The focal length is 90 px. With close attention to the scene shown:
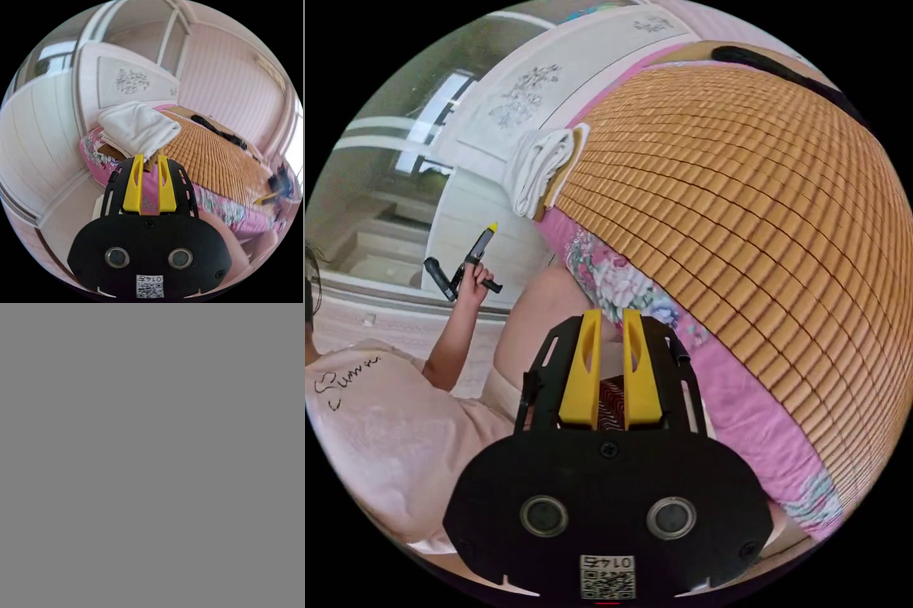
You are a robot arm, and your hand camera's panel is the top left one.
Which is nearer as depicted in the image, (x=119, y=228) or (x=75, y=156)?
(x=119, y=228)

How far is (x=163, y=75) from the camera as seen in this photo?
989mm

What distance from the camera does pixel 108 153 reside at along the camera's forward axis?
39.5 centimetres

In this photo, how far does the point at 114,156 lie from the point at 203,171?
455 millimetres

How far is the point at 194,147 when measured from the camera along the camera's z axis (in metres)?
0.578

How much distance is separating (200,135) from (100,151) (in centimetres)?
84.7

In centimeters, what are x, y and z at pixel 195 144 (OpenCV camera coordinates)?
(31.6, -7.2, 61.5)

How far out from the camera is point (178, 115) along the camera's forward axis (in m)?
1.178

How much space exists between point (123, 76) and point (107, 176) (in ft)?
2.458

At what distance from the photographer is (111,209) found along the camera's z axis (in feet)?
0.187

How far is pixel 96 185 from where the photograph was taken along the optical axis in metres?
0.796

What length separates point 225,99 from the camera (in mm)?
1424

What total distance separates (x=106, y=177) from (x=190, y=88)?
2.425m

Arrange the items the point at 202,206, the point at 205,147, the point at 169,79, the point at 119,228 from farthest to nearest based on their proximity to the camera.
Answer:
the point at 169,79
the point at 205,147
the point at 202,206
the point at 119,228

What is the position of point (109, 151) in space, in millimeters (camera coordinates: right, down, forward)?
(-209, -13, 401)

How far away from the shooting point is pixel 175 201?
0.066 meters

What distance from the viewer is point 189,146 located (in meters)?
0.571

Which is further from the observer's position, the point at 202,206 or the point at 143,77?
the point at 143,77

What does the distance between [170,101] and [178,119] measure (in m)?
0.867

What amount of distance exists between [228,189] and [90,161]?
2.711ft

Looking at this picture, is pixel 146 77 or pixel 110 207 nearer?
pixel 110 207

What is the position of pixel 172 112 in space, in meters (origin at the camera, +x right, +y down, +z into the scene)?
(0.294, -0.630, 1.240)

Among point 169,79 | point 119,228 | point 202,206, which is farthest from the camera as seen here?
point 169,79
